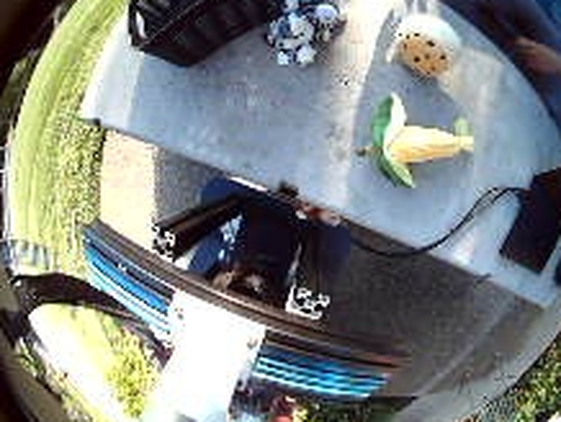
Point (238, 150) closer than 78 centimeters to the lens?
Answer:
yep
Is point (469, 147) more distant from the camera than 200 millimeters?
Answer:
yep
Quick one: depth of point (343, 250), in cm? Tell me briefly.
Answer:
Point (343, 250) lies at roughly 58.4 centimeters from the camera.
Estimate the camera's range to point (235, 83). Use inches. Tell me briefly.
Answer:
Relative to the camera, point (235, 83) sits at a depth of 13.5 inches.
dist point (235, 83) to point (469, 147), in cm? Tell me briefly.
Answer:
From point (235, 83) to point (469, 147) it is 48.9 centimeters.
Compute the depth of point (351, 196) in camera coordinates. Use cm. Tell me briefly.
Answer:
Point (351, 196) has a depth from the camera of 35.9 centimeters.
